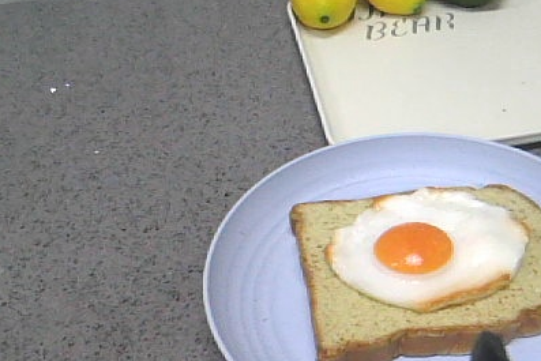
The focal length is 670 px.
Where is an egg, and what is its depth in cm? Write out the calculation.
Position in the image: (428, 249)
Opposite edges: (333, 269), (525, 229)
Size in the image = √((525 − 333)² + (269 − 229)²) = 196 px
True size ≈ 10.4 cm
Distance = focal length × true size / size in the image = 670 × 10.4 / 196 = 35.6 cm
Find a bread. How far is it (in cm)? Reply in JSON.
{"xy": [359, 331], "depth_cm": 32.4}
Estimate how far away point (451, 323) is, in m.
0.326
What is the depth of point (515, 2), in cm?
60.7
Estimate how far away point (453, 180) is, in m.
0.419
